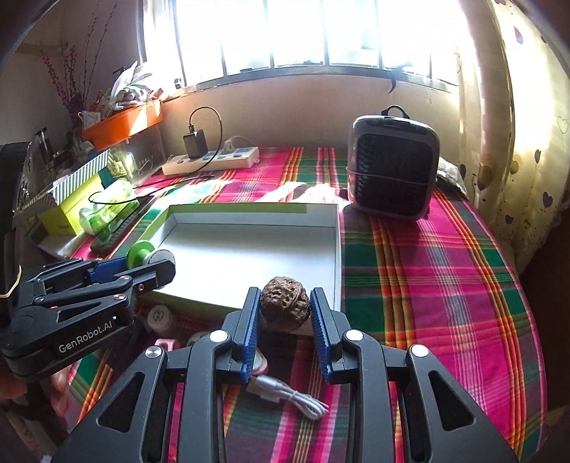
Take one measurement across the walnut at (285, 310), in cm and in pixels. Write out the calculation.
Physical size ~ 2.9 cm
Endpoints: (285, 276), (285, 330)
Size in pixels = 330 - 276 = 54 px
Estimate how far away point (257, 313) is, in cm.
10.6
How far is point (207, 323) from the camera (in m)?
0.185
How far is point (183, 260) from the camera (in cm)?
25.1
